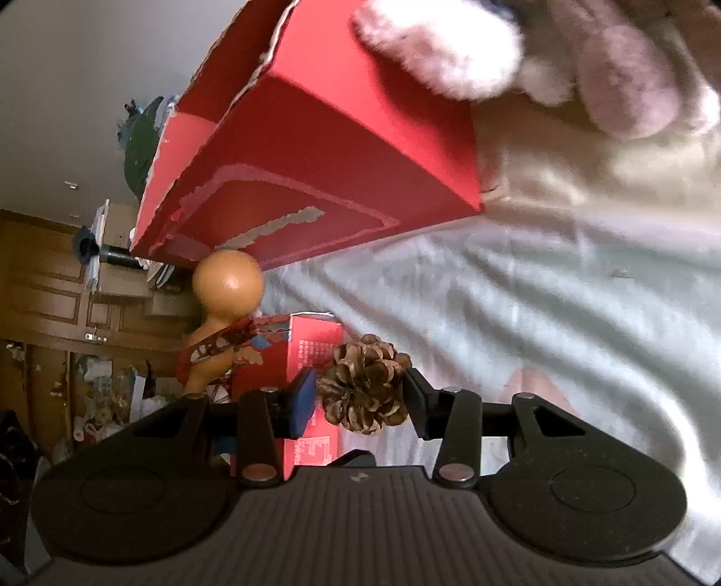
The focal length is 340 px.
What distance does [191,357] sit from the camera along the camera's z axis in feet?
0.68

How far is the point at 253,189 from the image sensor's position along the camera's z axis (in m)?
0.15

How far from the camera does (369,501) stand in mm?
47

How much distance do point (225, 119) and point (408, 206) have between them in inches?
3.84

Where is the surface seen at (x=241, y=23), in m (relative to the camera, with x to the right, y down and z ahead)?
(-0.103, -0.231, 0.204)

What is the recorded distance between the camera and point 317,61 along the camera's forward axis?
0.09 meters

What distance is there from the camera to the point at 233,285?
223mm

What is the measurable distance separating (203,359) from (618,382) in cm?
23.7

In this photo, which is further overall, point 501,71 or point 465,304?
point 465,304

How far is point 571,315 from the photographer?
0.12 metres

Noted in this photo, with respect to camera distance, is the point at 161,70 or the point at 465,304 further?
the point at 161,70

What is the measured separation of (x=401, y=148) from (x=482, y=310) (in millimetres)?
86

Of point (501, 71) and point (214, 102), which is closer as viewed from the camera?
point (501, 71)

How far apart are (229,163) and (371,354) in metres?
0.10

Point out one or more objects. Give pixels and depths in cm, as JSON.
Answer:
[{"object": "white plush", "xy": [442, 49], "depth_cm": 8.6}, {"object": "brown pine cone", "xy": [365, 387], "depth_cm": 14.0}]

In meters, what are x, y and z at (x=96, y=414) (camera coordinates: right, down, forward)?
(-1.983, 0.904, 1.803)

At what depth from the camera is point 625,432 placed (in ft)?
0.32

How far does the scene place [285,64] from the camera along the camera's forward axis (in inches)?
3.23
